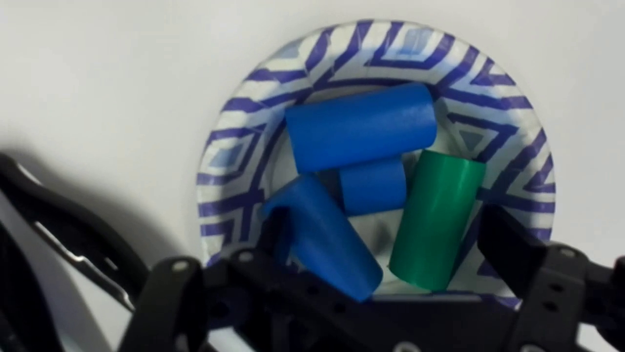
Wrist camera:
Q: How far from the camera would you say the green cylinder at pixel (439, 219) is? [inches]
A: Approximately 6.3 inches.
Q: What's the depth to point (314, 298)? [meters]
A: Approximately 0.087 meters.
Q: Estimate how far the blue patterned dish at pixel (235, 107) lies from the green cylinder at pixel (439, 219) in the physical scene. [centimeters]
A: Approximately 10.0 centimeters.
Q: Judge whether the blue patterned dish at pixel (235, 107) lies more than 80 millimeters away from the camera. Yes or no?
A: Yes.
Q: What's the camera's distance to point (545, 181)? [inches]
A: Approximately 6.0 inches.
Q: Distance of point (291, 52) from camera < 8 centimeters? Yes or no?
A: No.
